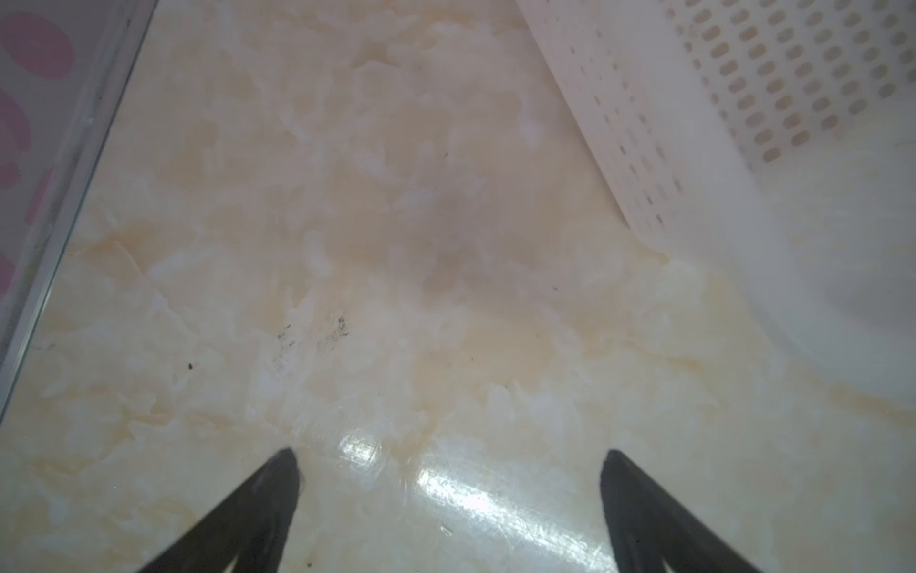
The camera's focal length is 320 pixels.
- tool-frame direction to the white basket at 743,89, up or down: Up.
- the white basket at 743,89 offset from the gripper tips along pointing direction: 13.0 cm.
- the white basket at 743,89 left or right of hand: Right.
